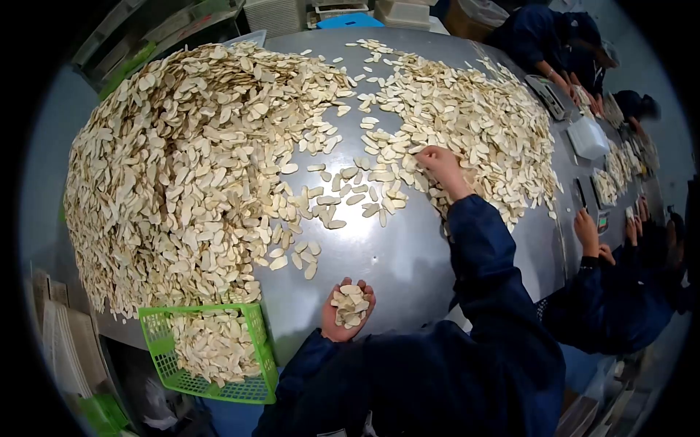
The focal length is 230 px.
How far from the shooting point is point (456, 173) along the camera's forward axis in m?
0.400

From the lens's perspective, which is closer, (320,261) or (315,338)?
(315,338)

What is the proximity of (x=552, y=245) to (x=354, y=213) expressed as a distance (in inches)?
24.29

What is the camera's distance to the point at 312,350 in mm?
377

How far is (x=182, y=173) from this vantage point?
0.315 meters

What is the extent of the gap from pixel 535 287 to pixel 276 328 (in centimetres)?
67.9

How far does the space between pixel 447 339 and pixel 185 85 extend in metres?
0.607

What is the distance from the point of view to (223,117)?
1.173ft

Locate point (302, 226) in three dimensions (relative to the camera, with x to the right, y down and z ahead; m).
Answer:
(-0.126, -0.010, 0.469)

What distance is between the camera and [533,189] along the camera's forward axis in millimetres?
506

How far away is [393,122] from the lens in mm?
526

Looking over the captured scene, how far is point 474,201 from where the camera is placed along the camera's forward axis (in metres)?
0.378

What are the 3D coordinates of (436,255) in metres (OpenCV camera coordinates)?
(0.162, 0.052, 0.473)

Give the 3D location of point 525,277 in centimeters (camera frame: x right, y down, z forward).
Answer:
(44.4, 12.4, 48.1)

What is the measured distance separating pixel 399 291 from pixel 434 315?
0.328 feet

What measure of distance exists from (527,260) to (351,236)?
48.1cm

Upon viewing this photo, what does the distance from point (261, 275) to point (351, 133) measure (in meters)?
0.390

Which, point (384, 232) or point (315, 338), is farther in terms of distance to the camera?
point (384, 232)

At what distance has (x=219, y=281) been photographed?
38.3 centimetres

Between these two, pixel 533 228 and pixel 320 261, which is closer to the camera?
pixel 320 261

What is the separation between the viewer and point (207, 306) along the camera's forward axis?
385 mm
